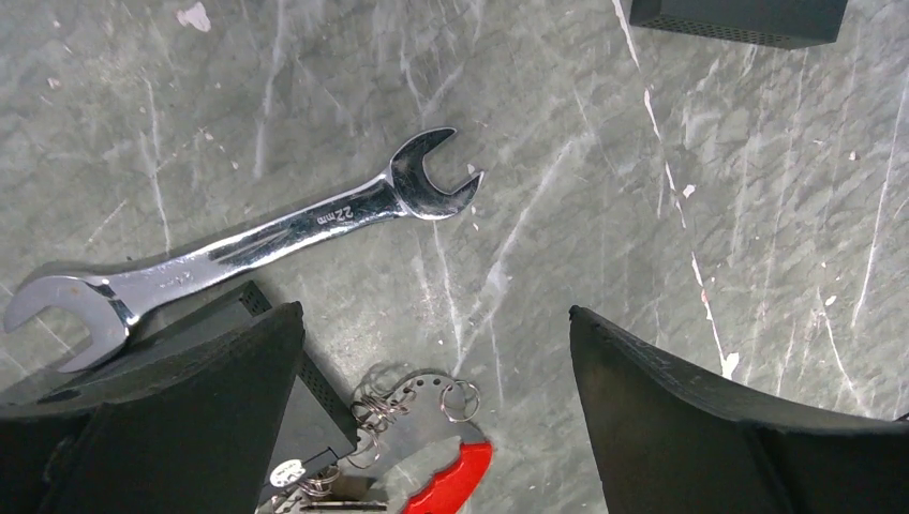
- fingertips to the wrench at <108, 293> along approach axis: 3.8cm.
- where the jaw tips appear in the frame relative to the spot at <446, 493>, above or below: Above.
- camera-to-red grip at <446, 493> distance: 28.4cm.
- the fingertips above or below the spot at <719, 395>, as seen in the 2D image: Above.
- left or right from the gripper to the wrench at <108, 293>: Left.
